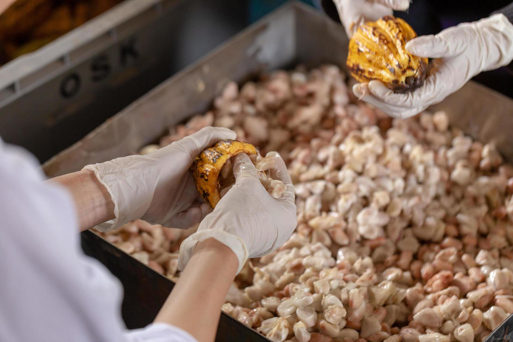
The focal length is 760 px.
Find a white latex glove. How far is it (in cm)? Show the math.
Location: (159, 182)
Edges: (101, 229), (236, 136)
Size in pixels = √((236 - 101)² + (229 - 136)²) = 164 px
Real size ≈ 17.8 cm
Distance from the camera = focal length · real size / size in pixels = 760 · 17.8 / 164 = 82.5 cm
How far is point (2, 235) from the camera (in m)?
0.54
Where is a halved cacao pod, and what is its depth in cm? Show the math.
Location: (386, 55)
Edges: (356, 31), (423, 84)
Size in pixels = √((423 - 356)² + (84 - 31)²) = 85 px
Real size ≈ 10.1 cm
Distance from the camera = focal length · real size / size in pixels = 760 · 10.1 / 85 = 90.3 cm
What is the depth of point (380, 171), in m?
1.03
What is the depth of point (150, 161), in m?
0.82
